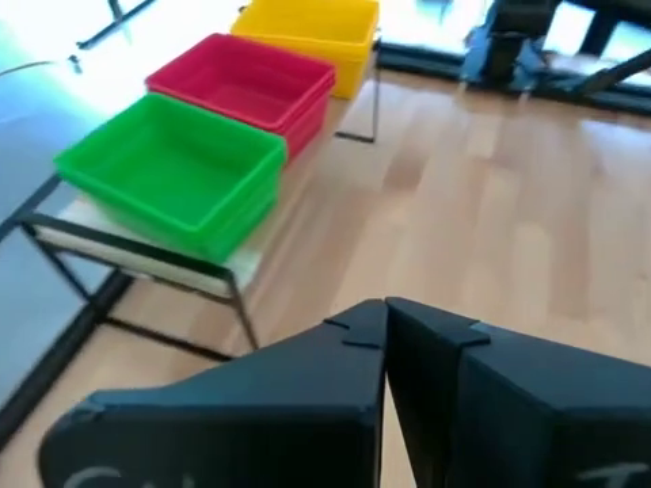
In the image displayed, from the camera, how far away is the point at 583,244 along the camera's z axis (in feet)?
1.84

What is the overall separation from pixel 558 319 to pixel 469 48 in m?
0.59

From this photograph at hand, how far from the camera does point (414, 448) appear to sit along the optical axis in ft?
0.24

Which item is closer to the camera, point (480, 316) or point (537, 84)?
point (480, 316)

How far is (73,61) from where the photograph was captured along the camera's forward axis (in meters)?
2.67

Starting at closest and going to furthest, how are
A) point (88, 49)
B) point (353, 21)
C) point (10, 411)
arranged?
point (10, 411)
point (353, 21)
point (88, 49)

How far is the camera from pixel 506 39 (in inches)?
28.14

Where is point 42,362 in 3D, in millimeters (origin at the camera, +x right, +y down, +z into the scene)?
(-297, 125, 465)

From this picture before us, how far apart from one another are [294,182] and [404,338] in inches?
14.45

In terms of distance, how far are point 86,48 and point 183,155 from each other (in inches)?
116.98

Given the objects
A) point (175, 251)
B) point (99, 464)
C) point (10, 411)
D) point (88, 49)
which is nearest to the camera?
point (99, 464)

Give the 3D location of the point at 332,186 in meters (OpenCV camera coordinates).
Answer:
(0.011, -0.084, 0.646)

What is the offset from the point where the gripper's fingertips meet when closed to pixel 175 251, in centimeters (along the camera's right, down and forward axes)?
(-12.9, -1.4, 23.3)

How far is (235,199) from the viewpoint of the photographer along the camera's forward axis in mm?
329

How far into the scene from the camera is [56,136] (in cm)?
208.9

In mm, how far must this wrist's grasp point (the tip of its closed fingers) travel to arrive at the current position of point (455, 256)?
471

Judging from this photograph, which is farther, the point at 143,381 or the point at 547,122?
the point at 547,122

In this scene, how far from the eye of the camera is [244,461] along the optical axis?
0.04m

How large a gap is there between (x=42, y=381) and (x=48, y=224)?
19.3 cm

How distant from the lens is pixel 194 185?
16.24 inches

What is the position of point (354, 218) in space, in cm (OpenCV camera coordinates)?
(4.0, -3.4, 60.2)

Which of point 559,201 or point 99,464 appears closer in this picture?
point 99,464

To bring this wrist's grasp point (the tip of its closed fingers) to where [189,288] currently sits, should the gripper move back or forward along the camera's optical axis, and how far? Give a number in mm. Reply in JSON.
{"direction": "forward", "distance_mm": 257}

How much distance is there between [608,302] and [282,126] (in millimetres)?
426

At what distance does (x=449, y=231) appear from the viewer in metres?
0.58

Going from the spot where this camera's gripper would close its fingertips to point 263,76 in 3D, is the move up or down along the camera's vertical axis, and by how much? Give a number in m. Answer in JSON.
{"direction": "up", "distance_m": 0.203}

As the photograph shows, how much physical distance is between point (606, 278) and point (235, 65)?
1.665ft
